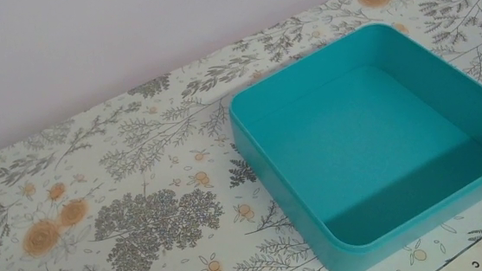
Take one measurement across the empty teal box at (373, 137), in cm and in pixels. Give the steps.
Physical span ≈ 19.4 cm
Opposite edges: (274, 198), (471, 78)
Span in the image = √((471 − 274)² + (198 − 78)²) = 231 px
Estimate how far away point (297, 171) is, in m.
0.36
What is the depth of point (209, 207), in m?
0.37
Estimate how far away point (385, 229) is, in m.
0.32
